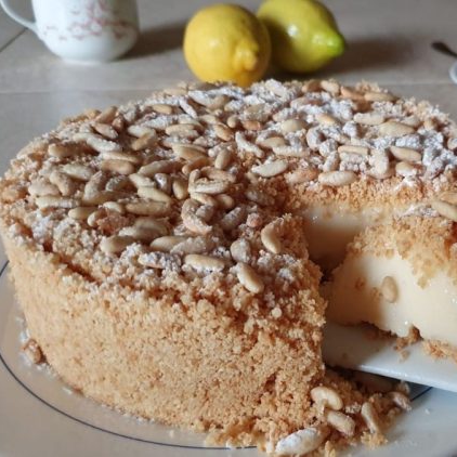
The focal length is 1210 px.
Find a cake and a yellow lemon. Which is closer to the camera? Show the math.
Cake: at (217, 249), depth ≈ 52.1 cm
Yellow lemon: at (226, 44), depth ≈ 78.6 cm
Depths: 52.1 < 78.6
Answer: cake
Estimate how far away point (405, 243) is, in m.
0.533
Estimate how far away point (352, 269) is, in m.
0.554
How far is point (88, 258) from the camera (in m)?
0.510
